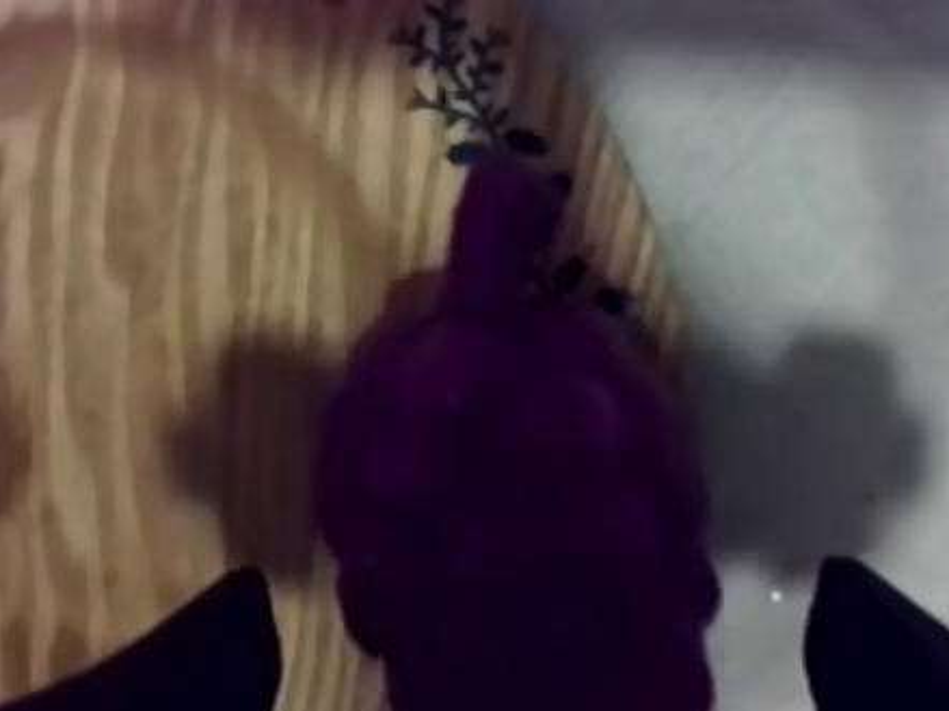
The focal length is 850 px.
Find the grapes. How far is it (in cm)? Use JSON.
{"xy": [517, 519], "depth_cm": 11.0}
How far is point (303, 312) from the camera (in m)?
0.16
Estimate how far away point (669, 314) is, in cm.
15.3
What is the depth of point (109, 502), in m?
0.17
